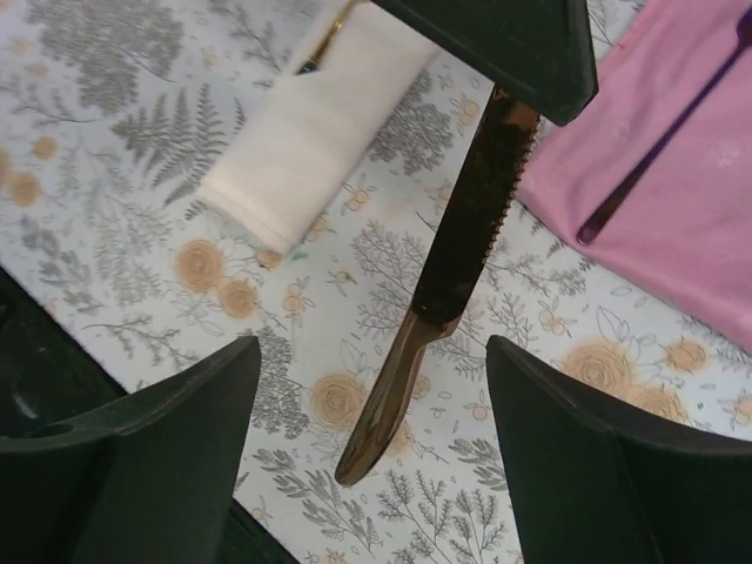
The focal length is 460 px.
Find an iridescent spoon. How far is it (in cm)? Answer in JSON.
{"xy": [604, 212], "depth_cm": 29.4}
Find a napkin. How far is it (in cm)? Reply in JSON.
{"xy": [314, 123], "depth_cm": 31.3}
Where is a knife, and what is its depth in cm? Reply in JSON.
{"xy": [482, 199], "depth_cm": 14.3}
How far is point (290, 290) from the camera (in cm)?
33.5
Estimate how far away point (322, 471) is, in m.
0.328
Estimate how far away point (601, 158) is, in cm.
29.0
